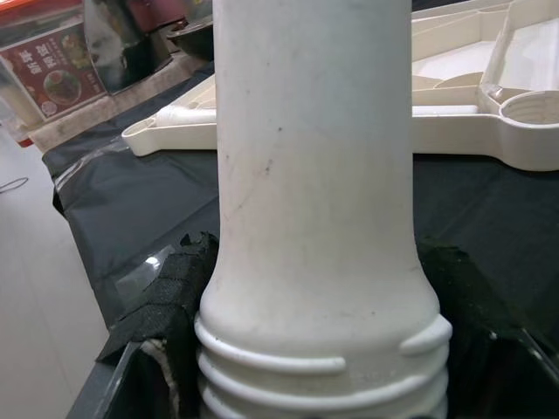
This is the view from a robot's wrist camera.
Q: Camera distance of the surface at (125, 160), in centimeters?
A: Approximately 50.8 cm.
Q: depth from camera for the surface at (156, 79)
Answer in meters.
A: Roughly 1.029 m from the viewpoint.
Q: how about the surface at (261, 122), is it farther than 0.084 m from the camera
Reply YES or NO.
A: NO
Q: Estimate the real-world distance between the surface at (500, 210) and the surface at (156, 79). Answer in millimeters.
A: I'd say 1027 mm.
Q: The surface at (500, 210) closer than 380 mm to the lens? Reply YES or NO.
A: YES
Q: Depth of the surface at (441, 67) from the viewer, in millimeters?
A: 406 mm, roughly.
